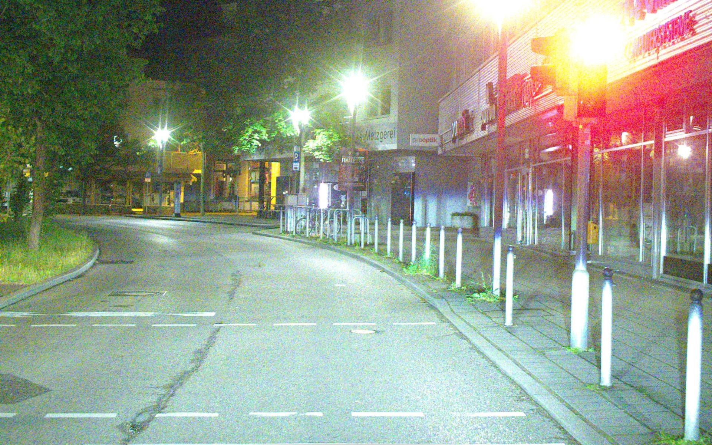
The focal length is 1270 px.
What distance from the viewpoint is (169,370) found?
11130 millimetres

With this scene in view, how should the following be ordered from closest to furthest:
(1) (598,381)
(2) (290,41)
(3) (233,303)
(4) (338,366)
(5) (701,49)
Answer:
1. (1) (598,381)
2. (4) (338,366)
3. (5) (701,49)
4. (3) (233,303)
5. (2) (290,41)

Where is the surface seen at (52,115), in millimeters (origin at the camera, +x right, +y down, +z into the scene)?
(-6763, -2285, 28569)

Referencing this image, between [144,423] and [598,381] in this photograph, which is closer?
[144,423]

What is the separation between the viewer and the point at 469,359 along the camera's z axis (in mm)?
11864

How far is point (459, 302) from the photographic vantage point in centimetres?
1700

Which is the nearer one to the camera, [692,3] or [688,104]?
[692,3]

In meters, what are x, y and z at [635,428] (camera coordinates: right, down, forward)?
(1.81, 1.34, 8.18)

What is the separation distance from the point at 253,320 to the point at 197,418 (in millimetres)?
6834

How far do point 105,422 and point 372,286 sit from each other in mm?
12578

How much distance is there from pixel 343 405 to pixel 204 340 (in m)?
4.49

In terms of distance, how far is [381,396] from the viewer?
32.1 ft

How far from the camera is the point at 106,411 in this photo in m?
9.04

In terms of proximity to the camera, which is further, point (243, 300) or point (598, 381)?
point (243, 300)

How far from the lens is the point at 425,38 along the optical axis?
5371 centimetres

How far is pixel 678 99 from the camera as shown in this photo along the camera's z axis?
21.5m

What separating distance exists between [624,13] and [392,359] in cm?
954

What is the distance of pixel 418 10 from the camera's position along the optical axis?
2109 inches

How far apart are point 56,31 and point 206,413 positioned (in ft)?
40.4

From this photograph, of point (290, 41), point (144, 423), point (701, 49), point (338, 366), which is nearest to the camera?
point (144, 423)

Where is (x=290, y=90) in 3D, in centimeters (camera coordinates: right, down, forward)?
(-273, -545, 5478)

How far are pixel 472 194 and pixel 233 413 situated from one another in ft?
153

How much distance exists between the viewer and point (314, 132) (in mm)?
55714
